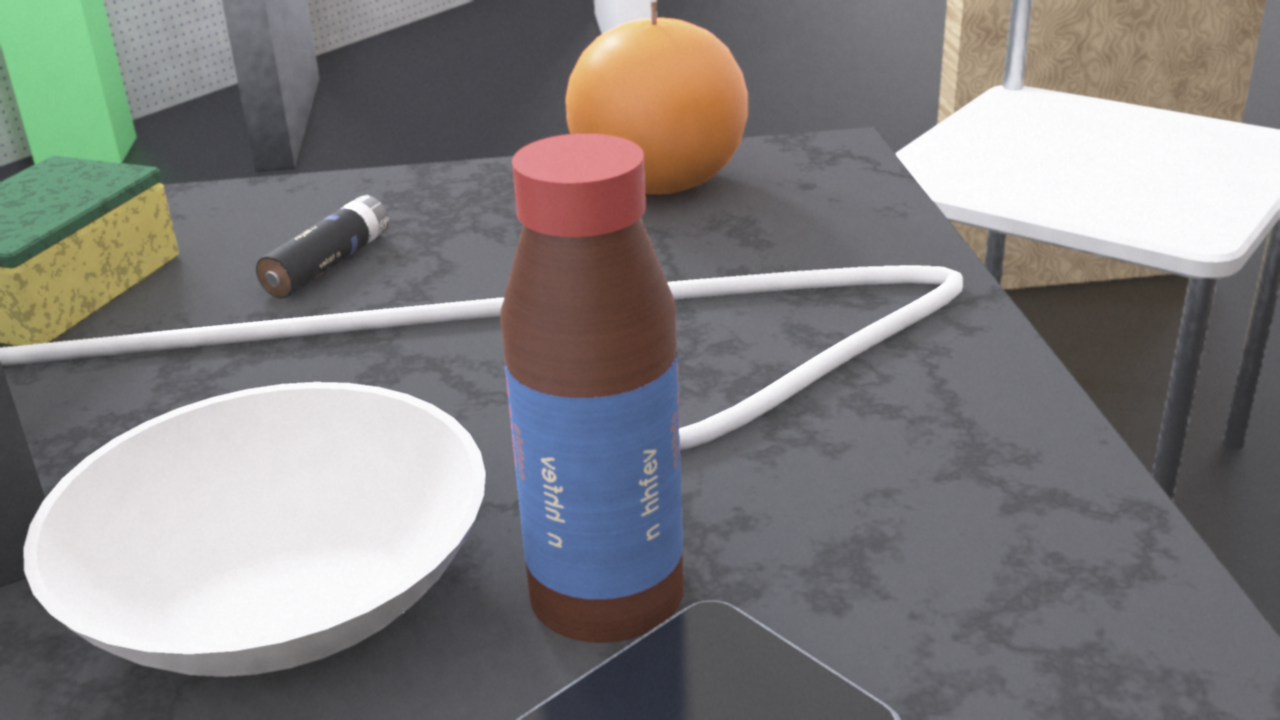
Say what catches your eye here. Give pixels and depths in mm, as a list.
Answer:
- battery [321,246]: 535 mm
- bowl [256,527]: 391 mm

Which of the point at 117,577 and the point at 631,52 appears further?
the point at 631,52

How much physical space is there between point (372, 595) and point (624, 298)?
120mm

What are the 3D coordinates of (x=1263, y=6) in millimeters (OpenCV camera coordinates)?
(993, -563, 2112)

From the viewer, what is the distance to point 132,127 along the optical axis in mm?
3124

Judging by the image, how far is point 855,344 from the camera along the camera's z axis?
1.534ft

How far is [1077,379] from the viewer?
6.744ft

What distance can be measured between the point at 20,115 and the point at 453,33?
1.23 metres

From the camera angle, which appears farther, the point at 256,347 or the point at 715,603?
the point at 256,347

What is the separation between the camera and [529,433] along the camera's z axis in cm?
32.3

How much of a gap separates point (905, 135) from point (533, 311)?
278.7 centimetres

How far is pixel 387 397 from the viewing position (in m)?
0.40

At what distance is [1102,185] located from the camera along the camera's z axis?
1555 millimetres

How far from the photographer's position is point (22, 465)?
0.37 metres

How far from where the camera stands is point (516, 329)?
1.020 feet

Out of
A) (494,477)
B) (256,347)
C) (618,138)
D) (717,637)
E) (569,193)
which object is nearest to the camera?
(569,193)

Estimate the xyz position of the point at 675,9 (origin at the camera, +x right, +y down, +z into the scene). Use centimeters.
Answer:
(10.5, -104.0, 393.4)

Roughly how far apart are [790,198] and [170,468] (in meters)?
0.31
